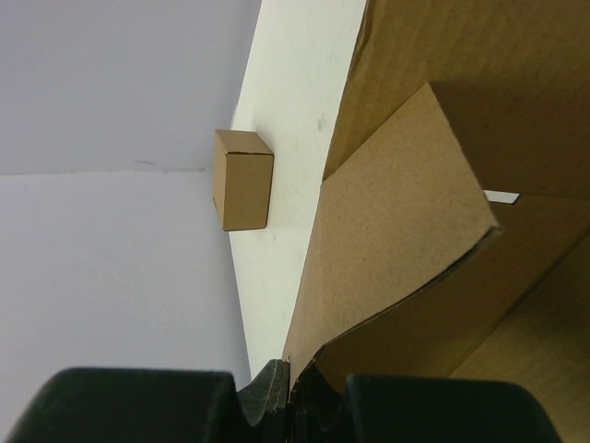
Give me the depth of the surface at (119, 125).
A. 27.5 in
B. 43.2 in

A

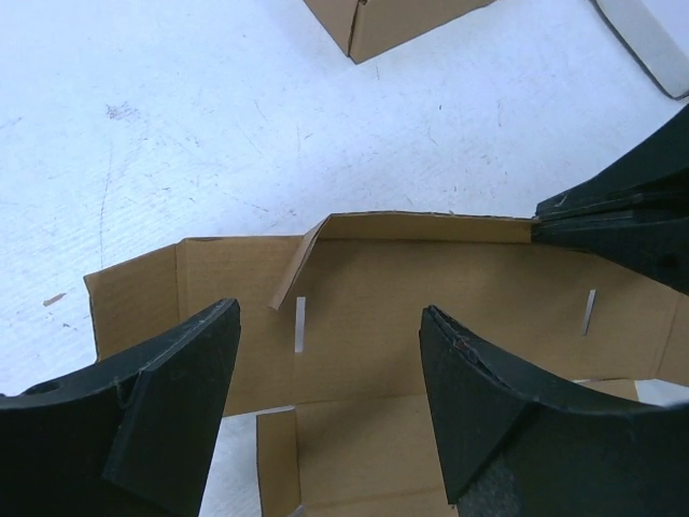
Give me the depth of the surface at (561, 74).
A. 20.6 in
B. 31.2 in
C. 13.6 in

C

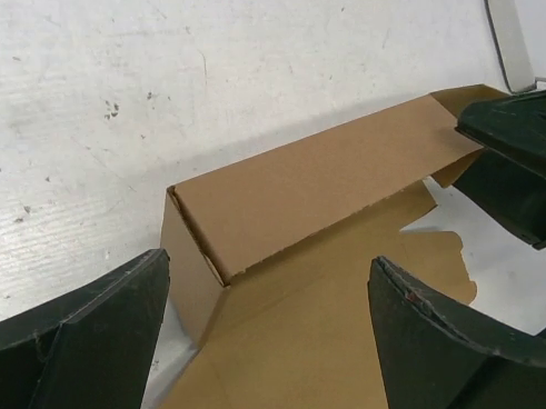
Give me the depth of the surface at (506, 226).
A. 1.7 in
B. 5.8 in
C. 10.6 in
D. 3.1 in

C

